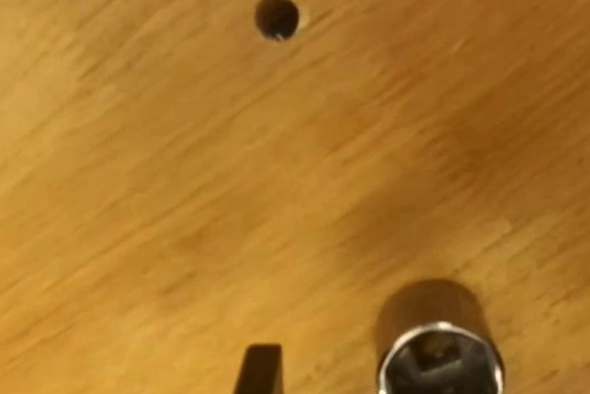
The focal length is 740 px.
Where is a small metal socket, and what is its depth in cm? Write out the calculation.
Position in the image: (438, 354)
Endpoints: (379, 361), (498, 354)
Span in pixels = √((498 - 379)² + (361 - 354)²) = 119 px
Real span ≈ 2.5 cm
Depth = focal length × real span / span in pixels = 740 × 2.5 / 119 = 15.5 cm
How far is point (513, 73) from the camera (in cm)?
16.1
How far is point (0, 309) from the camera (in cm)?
18.4
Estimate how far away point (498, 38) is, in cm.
15.9
